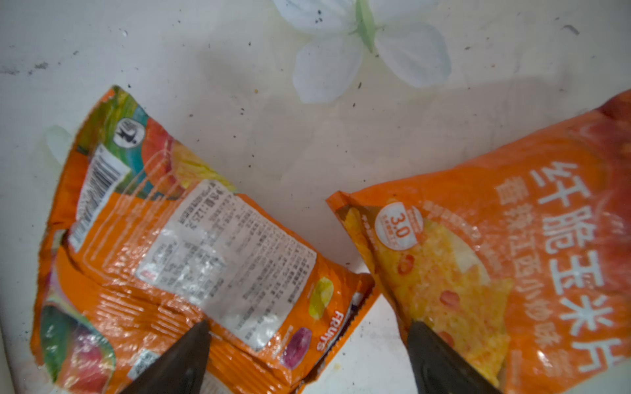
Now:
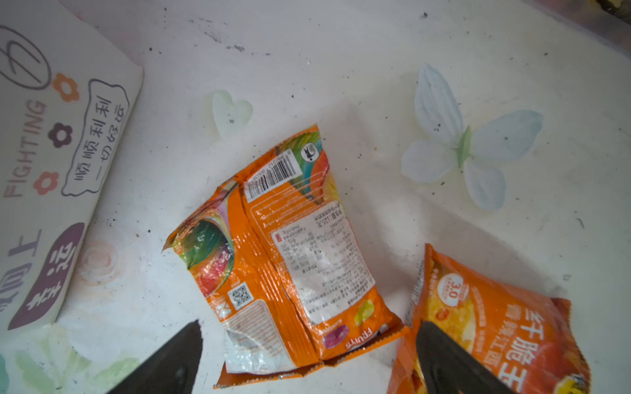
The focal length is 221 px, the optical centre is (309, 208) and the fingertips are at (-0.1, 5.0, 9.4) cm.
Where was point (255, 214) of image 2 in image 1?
[92, 263]
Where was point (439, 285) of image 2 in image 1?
[378, 232]
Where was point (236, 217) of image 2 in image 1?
[71, 281]
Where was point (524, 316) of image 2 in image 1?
[534, 184]
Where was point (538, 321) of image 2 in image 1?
[565, 175]
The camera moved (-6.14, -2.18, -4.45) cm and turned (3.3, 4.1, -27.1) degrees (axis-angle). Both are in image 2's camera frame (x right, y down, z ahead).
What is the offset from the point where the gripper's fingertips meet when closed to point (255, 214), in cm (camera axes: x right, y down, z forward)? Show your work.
In image 1: (92, 263)
Lens distortion: small
Corrected for the turn = (92, 263) rotated by (-3.3, -4.1, 27.1) degrees = (54, 163)
Shift in x = 54 - 255 = -201 px
Pixels from centre = 54 - 309 = -255 px
Depth = (focal length * move right - pixels from centre * move ahead) / shift = (221 * (-6.14) - (-255) * (-4.45)) / (-201) = (-1356.94 - 1134.75) / (-201) = -2491.69 / (-201) = 12.4 cm
Right of the camera = (x - centre x) * depth / focal length = (255 - 309) * 12.4 / 221 = -3.0 cm
Down from the camera = (y - centre y) * depth / focal length = (214 - 208) * 12.4 / 221 = 0.3 cm
Offset = (right, down, depth) - fingertips = (-3.0, 0.3, 12.4) - (-0.1, 5.0, 9.4) = (-2.9, -4.7, 3.0) cm
Between the fingers? no
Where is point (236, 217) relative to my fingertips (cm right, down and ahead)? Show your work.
In image 1: (71, 281)
Lens distortion: small
Corrected for the turn = (71, 281) rotated by (-3.3, -4.1, 27.1) degrees = (21, 169)
Shift in x = 21 - 236 = -215 px
Pixels from centre = 21 - 309 = -288 px
Depth = (focal length * move right - pixels from centre * move ahead) / shift = (221 * (-6.14) - (-288) * (-4.45)) / (-215) = (-1356.94 - 1281.6) / (-215) = -2638.54 / (-215) = 12.3 cm
Right of the camera = (x - centre x) * depth / focal length = (236 - 309) * 12.3 / 221 = -4.1 cm
Down from the camera = (y - centre y) * depth / focal length = (217 - 208) * 12.3 / 221 = 0.5 cm
Offset = (right, down, depth) - fingertips = (-4.1, 0.5, 12.3) - (-0.1, 5.0, 9.4) = (-4.0, -4.5, 2.9) cm
Between the fingers? no
